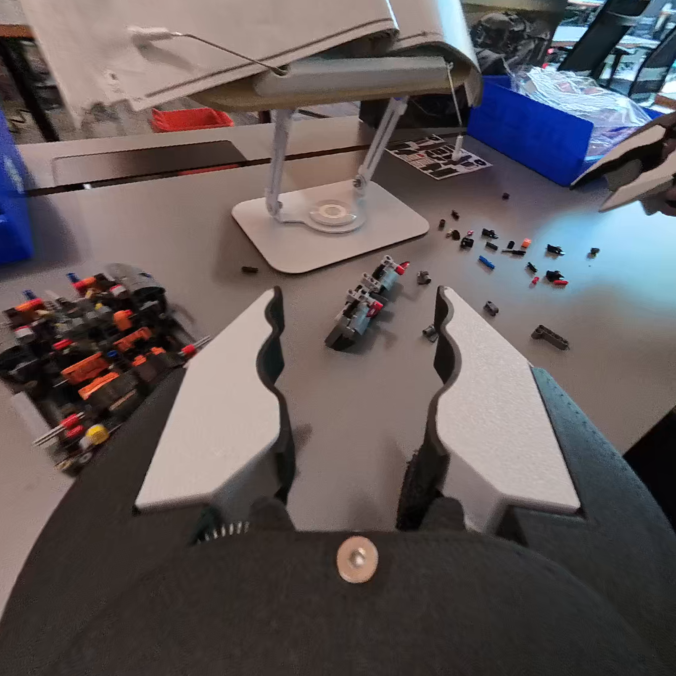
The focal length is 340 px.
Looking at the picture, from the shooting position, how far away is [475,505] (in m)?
0.07

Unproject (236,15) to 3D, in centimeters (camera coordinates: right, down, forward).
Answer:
(-7.0, -22.5, 23.2)

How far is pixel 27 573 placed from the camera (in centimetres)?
5.6

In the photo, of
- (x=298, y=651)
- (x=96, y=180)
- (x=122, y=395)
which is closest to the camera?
(x=298, y=651)

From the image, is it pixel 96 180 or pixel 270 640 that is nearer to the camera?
pixel 270 640

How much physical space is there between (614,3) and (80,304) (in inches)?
106.81

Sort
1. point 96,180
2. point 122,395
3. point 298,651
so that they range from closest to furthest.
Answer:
point 298,651, point 122,395, point 96,180

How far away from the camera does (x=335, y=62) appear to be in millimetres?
264

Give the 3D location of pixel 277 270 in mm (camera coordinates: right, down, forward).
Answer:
(-64, -75, 373)

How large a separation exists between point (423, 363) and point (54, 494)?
0.27 metres

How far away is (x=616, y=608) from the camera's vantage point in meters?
0.05

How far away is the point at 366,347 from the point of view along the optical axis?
30.7cm

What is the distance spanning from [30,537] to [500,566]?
265 mm

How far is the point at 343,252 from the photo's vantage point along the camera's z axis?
39.5 cm

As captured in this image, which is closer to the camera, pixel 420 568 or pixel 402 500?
pixel 420 568

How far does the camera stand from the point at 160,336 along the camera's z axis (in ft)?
0.92

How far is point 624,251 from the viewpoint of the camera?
1.420 ft

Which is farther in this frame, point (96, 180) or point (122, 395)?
point (96, 180)

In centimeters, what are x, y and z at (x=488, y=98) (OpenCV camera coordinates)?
(29.3, -46.5, 61.7)

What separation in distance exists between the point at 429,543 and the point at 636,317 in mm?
438

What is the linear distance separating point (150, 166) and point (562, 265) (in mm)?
596

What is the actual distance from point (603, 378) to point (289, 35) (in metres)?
0.38

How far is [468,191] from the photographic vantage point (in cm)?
52.5
